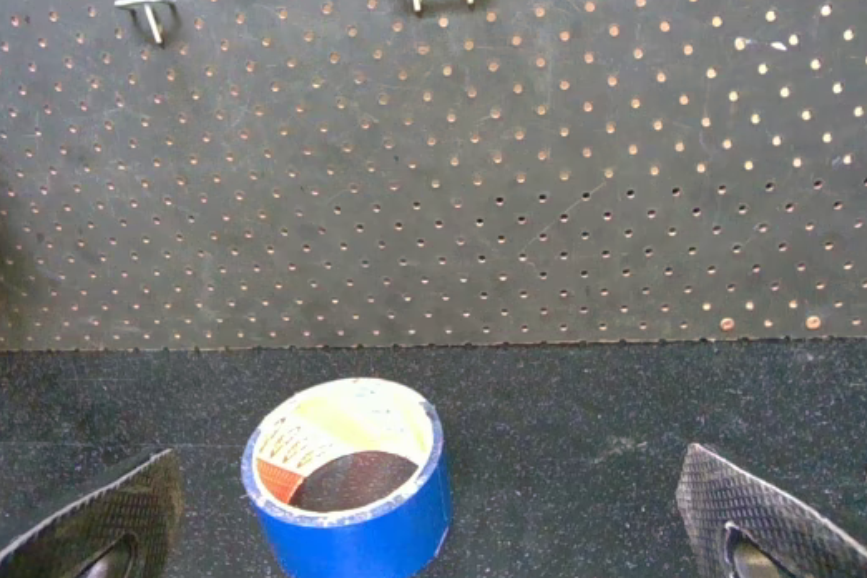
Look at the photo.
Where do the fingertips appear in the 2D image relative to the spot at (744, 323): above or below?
below

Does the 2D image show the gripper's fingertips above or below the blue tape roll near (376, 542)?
above

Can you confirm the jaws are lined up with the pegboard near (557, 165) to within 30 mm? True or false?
false

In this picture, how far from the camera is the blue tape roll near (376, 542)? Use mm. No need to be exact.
218 mm

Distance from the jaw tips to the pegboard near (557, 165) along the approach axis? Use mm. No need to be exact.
240 mm

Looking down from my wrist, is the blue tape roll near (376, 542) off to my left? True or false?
true

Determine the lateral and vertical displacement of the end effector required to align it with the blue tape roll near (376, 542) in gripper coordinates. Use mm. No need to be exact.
24 mm to the left, 119 mm down

